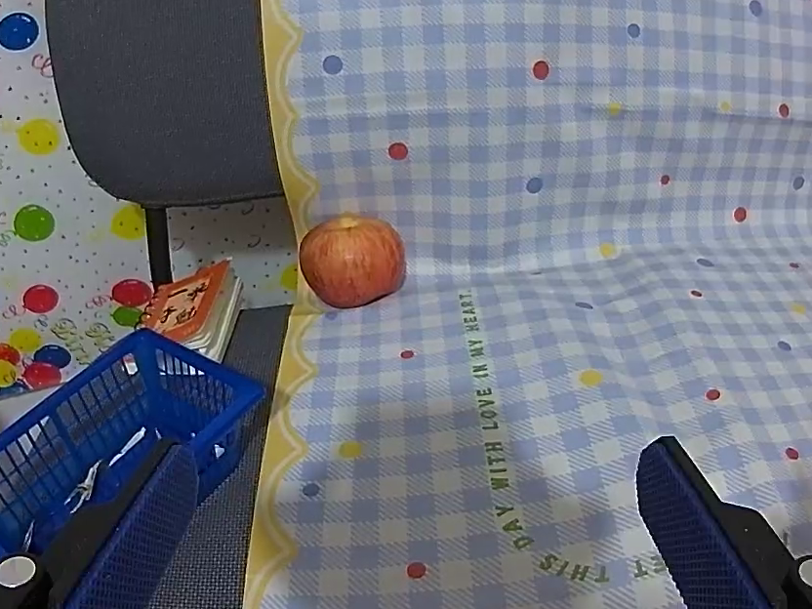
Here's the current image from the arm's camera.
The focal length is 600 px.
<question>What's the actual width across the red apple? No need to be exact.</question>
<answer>Around 8 cm, I'd say.</answer>
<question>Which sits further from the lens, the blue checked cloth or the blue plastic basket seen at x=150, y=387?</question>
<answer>The blue checked cloth is more distant.</answer>
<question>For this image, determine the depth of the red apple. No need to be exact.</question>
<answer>I'd say 45 cm.</answer>
